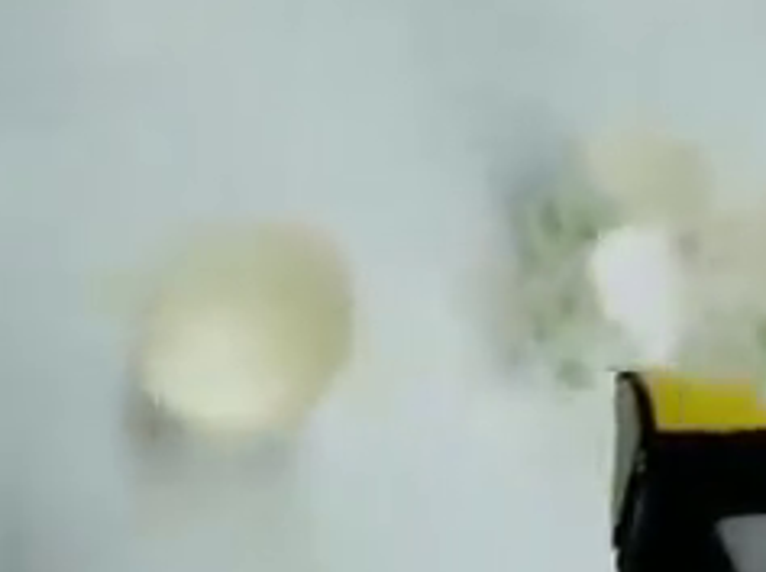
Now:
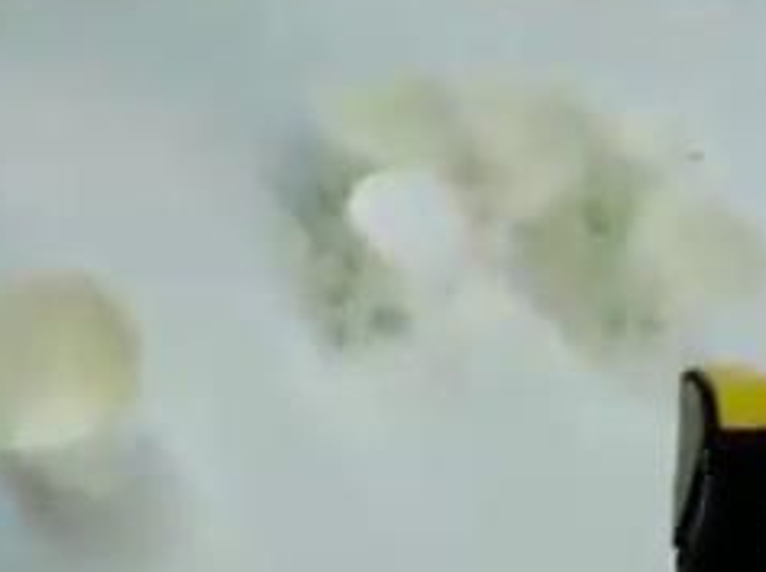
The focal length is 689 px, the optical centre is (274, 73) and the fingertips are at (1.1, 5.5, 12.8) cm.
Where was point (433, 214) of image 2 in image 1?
[663, 290]
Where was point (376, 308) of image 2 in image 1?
[570, 359]
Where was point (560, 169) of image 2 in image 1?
out of view
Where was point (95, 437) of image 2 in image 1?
[265, 419]
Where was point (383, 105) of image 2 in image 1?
[648, 156]
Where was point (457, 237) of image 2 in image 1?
[673, 317]
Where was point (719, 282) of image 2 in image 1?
out of view
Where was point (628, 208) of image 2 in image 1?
out of view
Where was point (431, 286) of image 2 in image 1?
[635, 363]
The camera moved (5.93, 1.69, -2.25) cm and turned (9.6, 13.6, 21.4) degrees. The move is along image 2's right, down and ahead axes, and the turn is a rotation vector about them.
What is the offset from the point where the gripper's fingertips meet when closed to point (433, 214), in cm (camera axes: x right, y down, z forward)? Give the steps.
Match in image 1: (663, 290)
Lens distortion: too large to triangulate
Depth ~ 27.2 cm
Right of the camera ~ 6.5 cm
Down from the camera ~ 5.8 cm
Offset = (right, down, depth) - fingertips = (6.5, 5.8, 27.2) - (1.1, 5.5, 12.8) = (5.4, 0.3, 14.4) cm
Would closing now pinch that exact spot? no
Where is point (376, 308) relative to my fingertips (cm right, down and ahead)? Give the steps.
Match in image 1: (570, 359)
Lens distortion: too large to triangulate
Depth ~ 26.6 cm
Right of the camera ~ 4.1 cm
Down from the camera ~ 9.6 cm
Offset = (right, down, depth) - fingertips = (4.1, 9.6, 26.6) - (1.1, 5.5, 12.8) = (3.0, 4.1, 13.8) cm
Would closing now pinch that exact spot? no
